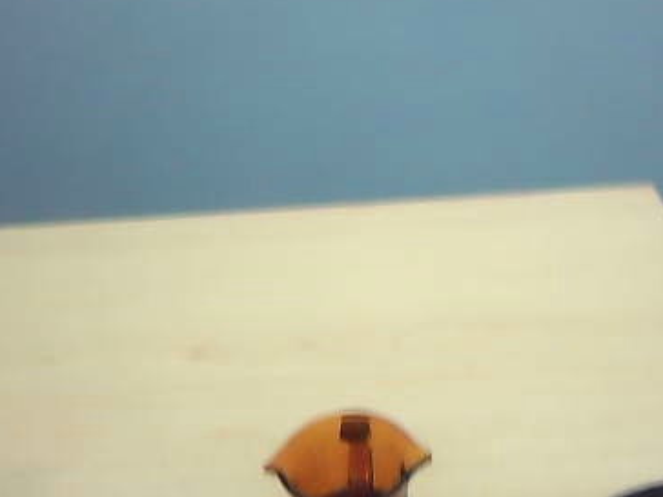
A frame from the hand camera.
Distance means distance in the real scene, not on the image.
> Kindly provide the distance between pixel (403, 0) and pixel (356, 314).
roughly 1.22 meters
> Kindly provide the distance between pixel (571, 35) and pixel (135, 17).
roughly 0.88 meters
> Kindly provide the distance between pixel (503, 179) and pixel (90, 192).
roughly 0.95 meters
> Determine whether pixel (356, 314) or pixel (403, 0) is closer to the camera.
Pixel (356, 314) is closer to the camera.
